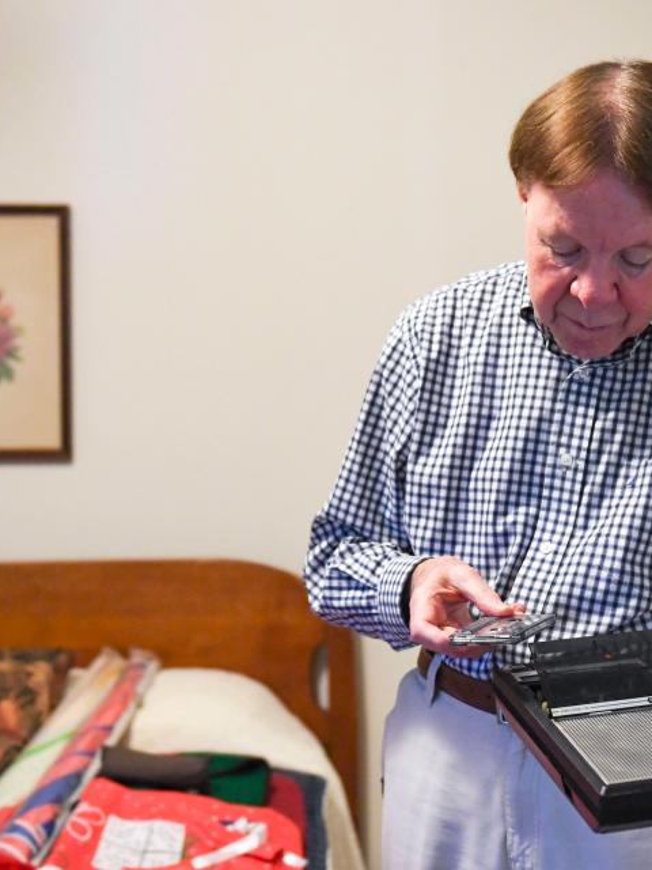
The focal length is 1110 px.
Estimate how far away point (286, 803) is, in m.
2.125
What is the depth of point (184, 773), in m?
2.057
